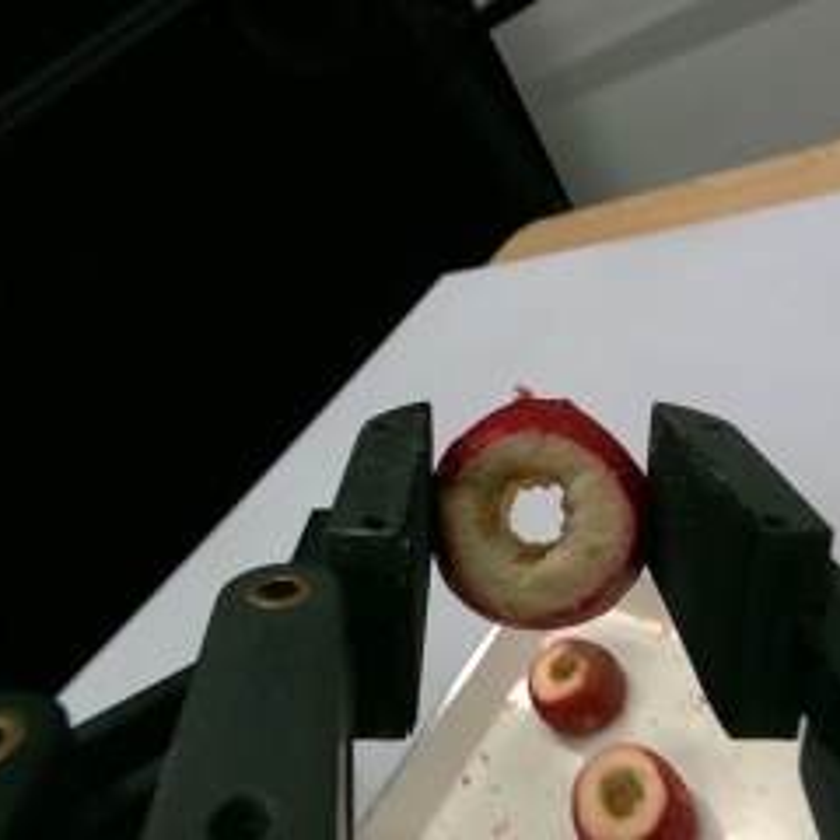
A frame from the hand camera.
Am I right that the fruit slice at pixel (540, 586) is wider than 0.9 cm?
Answer:
yes
Distance from the fruit slice at pixel (540, 586) to the tray at pixel (484, 778)?
Answer:
18.6 cm
